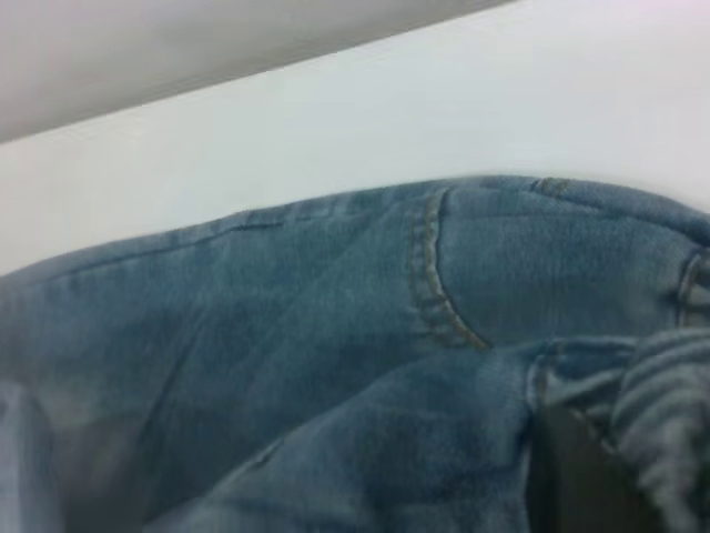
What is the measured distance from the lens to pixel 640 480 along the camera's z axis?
0.334 feet

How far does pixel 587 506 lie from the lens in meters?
0.091
